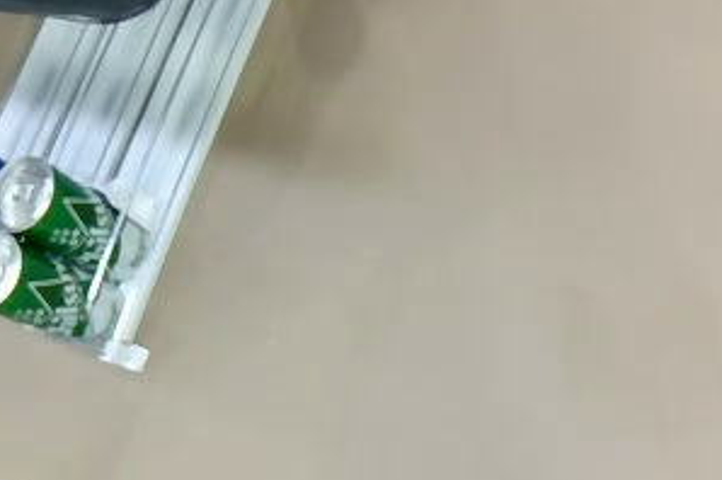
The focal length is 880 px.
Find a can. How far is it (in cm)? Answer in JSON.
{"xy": [39, 289], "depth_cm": 55.6}
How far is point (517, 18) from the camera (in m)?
0.619
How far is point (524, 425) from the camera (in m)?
0.545
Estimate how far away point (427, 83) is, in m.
0.628
